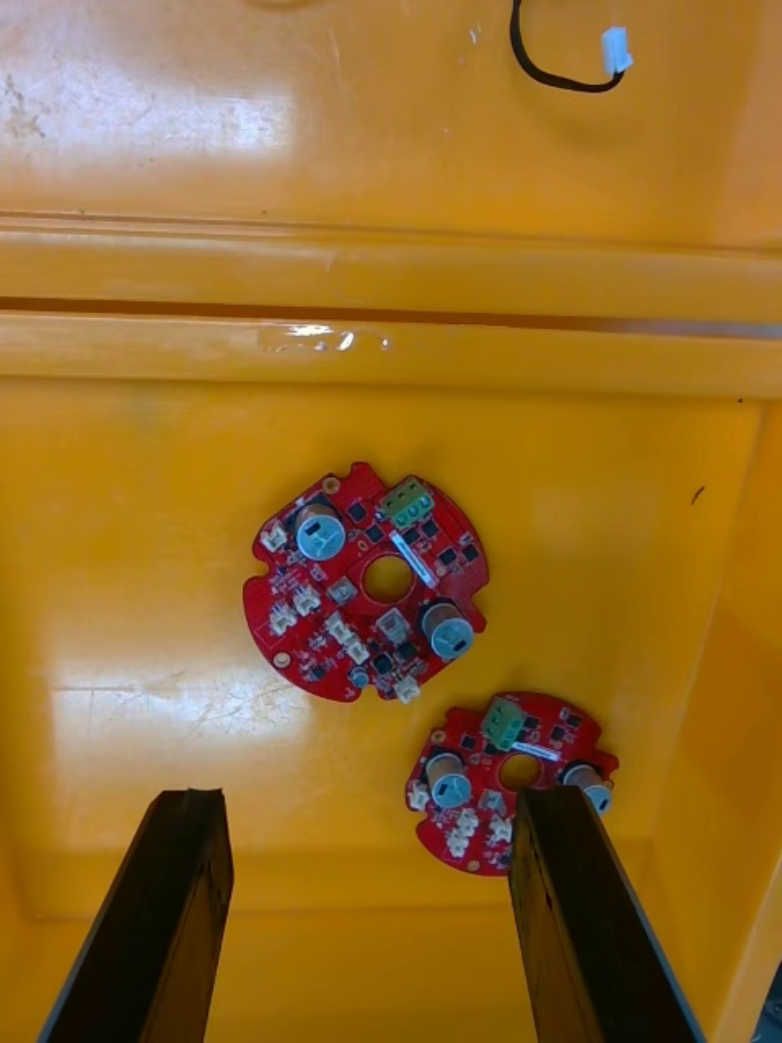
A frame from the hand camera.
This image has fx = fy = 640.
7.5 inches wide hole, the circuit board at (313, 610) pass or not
Yes
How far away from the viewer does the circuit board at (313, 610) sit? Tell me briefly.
It's about 9.2 inches away.
